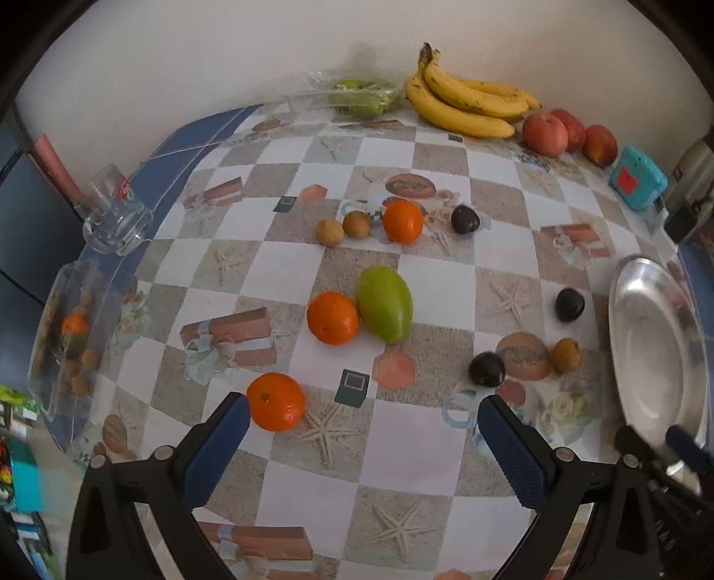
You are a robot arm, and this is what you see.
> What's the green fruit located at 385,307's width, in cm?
3.8
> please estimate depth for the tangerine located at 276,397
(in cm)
15.9
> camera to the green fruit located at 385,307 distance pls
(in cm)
18.0
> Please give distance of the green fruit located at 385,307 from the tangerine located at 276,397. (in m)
0.091
